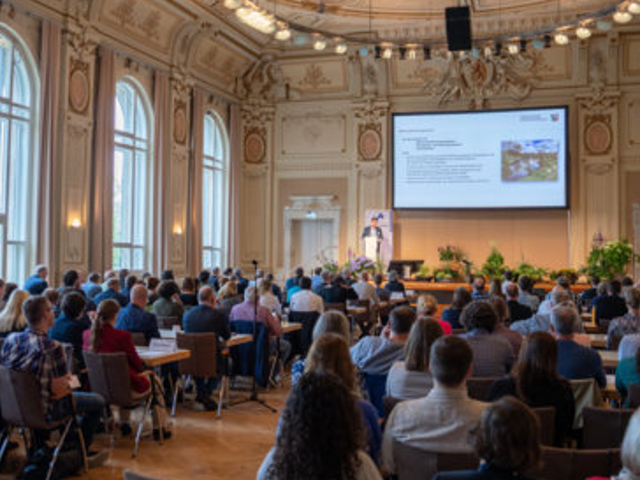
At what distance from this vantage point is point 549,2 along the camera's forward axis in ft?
51.0

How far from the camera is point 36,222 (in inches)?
427

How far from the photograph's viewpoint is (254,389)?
25.0 ft

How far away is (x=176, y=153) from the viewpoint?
49.4ft

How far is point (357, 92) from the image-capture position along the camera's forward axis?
17.9 meters

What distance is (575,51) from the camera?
54.2 ft

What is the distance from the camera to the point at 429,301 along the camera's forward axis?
6.11 metres

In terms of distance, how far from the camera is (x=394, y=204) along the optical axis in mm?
17347

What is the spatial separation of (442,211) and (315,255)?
3288 millimetres

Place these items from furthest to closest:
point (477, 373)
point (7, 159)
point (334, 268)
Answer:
point (334, 268), point (7, 159), point (477, 373)

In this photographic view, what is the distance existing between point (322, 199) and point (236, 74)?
3712mm

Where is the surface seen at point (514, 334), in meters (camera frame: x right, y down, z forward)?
(1.43, 0.70, 5.61)

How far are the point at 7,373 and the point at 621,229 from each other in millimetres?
14686

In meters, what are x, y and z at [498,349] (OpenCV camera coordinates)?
(1.16, 0.71, 4.93)

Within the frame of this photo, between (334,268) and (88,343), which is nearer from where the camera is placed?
(88,343)

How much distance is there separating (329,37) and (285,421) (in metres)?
12.1

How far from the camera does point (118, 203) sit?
44.7 ft

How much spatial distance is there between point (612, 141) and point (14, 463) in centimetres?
1468

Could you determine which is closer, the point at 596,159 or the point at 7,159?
the point at 7,159

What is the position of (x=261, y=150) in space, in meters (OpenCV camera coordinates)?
(-1.50, -2.27, 18.47)

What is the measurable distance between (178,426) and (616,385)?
12.1 ft

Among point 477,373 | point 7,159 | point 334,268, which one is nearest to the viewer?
point 477,373

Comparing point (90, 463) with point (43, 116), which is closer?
point (90, 463)
